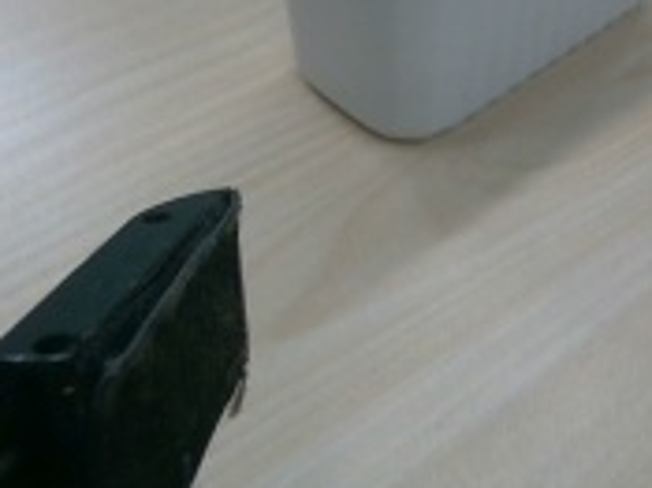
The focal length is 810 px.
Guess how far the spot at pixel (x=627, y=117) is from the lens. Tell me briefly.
Relative to the camera, the spot at pixel (x=627, y=117) sits at a depth of 0.27 m.
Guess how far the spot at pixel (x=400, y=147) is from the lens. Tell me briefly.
Relative to the camera, the spot at pixel (x=400, y=147) sits at a depth of 0.27 m.
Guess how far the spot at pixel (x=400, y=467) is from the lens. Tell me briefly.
Relative to the camera, the spot at pixel (x=400, y=467) sits at a depth of 0.20 m.
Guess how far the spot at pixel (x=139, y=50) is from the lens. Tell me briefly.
Relative to the camera, the spot at pixel (x=139, y=50) sits at a depth of 0.31 m.
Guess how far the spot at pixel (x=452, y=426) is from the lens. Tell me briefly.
Relative to the camera, the spot at pixel (x=452, y=426) sits at a depth of 0.20 m.
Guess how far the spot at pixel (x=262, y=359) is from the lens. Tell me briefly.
Relative to the camera, the spot at pixel (x=262, y=359) sits at a depth of 0.22 m.
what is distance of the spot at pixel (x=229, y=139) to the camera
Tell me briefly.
The depth of the spot at pixel (x=229, y=139) is 0.27 m.
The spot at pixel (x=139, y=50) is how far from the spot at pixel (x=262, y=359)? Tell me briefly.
Straight-line distance, the spot at pixel (x=262, y=359) to the spot at pixel (x=139, y=50): 0.14 m.
